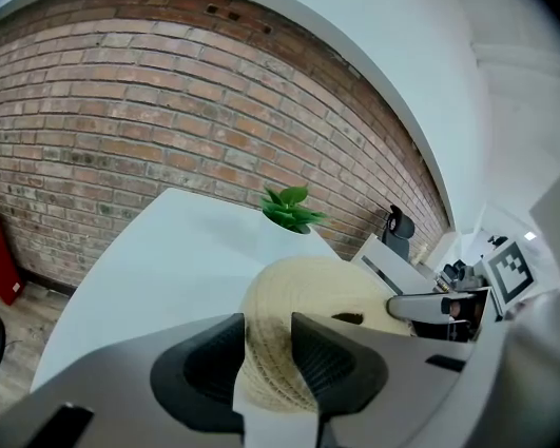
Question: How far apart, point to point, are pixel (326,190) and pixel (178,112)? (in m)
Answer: About 0.644 metres, straight-line.

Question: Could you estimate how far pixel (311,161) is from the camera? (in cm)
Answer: Roughly 62.4 centimetres from the viewpoint.

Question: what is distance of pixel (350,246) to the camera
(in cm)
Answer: Roughly 98.6 centimetres.

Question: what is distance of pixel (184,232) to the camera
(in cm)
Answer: I'd say 30.2 centimetres.

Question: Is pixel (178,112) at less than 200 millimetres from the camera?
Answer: no

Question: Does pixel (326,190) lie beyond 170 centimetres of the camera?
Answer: no

